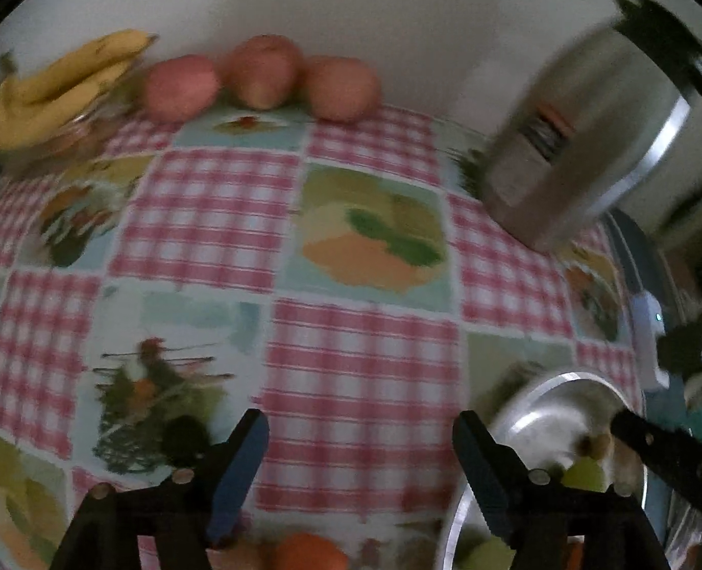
point x=579, y=206 or point x=232, y=314 nearer camera	Point x=232, y=314
point x=311, y=153 or point x=484, y=112 nearer camera	Point x=311, y=153
point x=343, y=368 or point x=214, y=412 nearer camera	Point x=214, y=412
depth reading for point x=411, y=548	5.2 inches
distance point x=232, y=314 to point x=579, y=206	10.7 inches
distance from point x=411, y=548 to point x=343, y=368	4.7 inches
